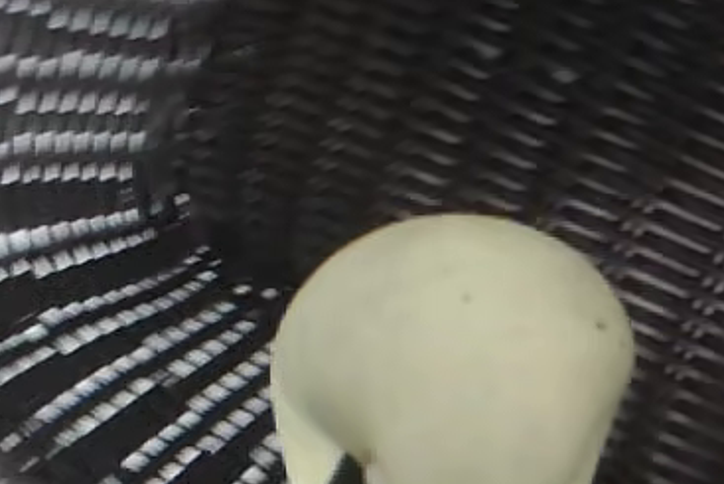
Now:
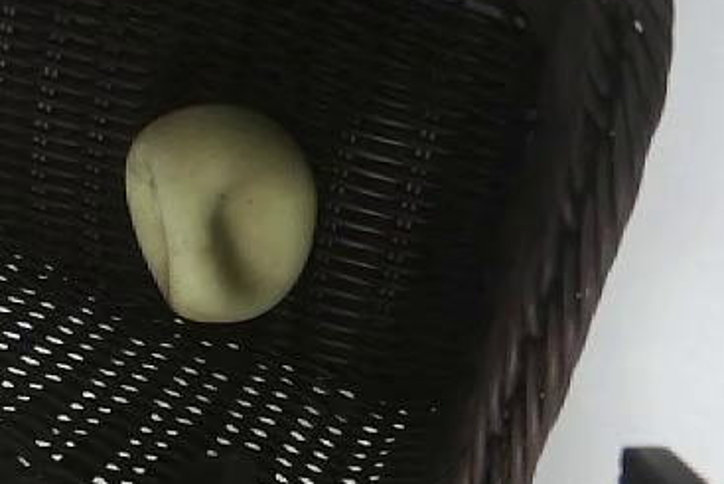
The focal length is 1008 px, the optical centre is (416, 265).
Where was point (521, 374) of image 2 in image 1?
out of view
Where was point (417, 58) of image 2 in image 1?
out of view
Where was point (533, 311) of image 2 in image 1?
out of view
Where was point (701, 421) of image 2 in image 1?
out of view
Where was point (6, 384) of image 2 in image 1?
out of view
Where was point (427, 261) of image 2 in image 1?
out of view
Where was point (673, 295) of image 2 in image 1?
out of view
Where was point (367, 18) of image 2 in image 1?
out of view
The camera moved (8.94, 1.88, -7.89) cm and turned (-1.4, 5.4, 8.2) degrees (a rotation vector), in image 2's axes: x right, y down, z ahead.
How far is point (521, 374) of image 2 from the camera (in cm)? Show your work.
Same point in image 1: out of view, so can't triangulate
Depth by eye ≈ 20.1 cm
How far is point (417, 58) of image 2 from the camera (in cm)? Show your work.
Same point in image 1: out of view, so can't triangulate
Depth by eye ≈ 30.0 cm
